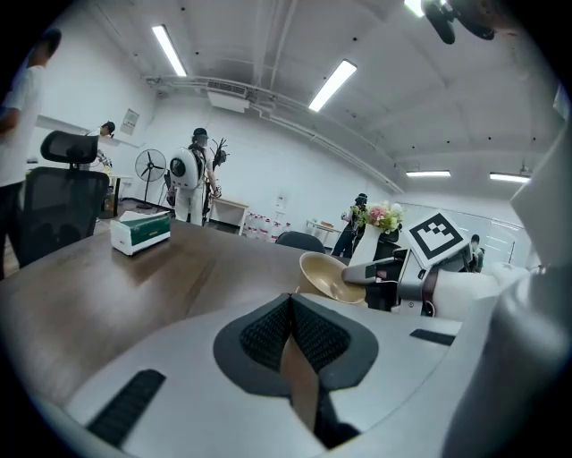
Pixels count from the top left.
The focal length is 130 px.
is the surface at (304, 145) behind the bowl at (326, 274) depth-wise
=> Yes
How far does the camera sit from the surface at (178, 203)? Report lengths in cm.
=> 135.0 centimeters from the camera.
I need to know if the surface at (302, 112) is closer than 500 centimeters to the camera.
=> Yes
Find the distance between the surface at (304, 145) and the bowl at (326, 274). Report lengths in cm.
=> Estimated: 365.6 centimeters.
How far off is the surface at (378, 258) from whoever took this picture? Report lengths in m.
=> It's 1.347 meters away.
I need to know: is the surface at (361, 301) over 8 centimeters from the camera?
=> Yes
